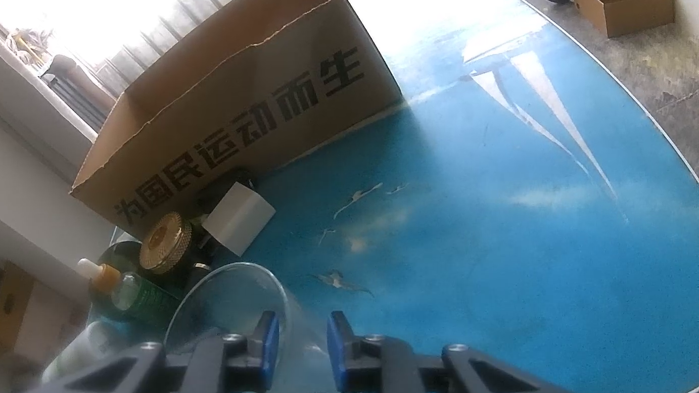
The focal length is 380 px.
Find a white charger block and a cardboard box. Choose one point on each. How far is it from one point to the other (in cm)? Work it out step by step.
White charger block: pixel (242, 211), depth ≈ 29.5 cm
Cardboard box: pixel (284, 67), depth ≈ 26.2 cm
Gap across the image ≈ 11.2 cm
Depth gap = 29.5 - 26.2 = 3.3 cm
Total distance = √(gap across the image² + depth gap²) = √(11.2² + 3.3²) = 11.7 cm
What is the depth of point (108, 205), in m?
0.354
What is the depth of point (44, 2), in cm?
160.4
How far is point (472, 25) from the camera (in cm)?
30.2
